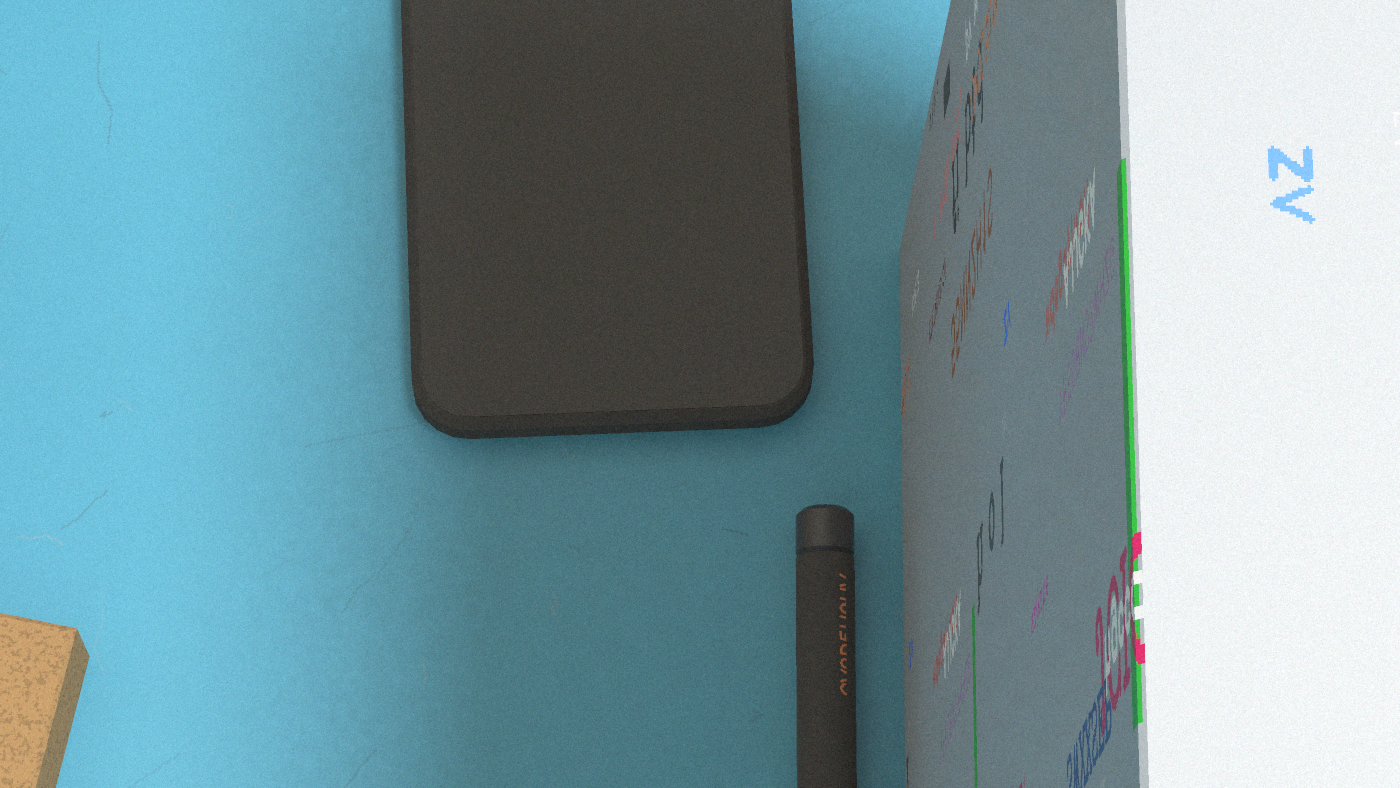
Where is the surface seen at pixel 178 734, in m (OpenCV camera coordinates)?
(-0.091, 0.059, 0.707)

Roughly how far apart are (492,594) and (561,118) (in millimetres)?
88

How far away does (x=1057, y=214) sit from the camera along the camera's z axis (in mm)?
478

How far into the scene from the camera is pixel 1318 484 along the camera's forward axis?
0.408 m

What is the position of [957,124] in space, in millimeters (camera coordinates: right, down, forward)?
(39, -41, 618)

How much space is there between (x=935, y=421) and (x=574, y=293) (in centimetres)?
9.8

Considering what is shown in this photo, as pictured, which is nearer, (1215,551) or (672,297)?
(1215,551)

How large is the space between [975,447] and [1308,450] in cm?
17.3

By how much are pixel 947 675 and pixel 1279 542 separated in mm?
220

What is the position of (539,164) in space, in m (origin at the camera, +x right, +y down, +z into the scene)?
(-0.029, -0.041, 0.734)

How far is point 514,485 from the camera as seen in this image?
28.45 inches

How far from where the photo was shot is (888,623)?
71.6 centimetres

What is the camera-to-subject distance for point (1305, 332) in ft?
1.354

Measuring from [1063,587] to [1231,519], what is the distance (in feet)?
0.204

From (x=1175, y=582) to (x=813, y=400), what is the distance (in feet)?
1.073

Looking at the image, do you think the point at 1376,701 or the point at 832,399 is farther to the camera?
the point at 832,399

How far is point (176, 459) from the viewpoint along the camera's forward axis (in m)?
0.723

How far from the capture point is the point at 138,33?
749mm

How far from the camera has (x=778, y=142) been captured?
73.6cm

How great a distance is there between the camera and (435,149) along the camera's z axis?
2.408 feet

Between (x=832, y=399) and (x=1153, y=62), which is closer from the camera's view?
(x=1153, y=62)
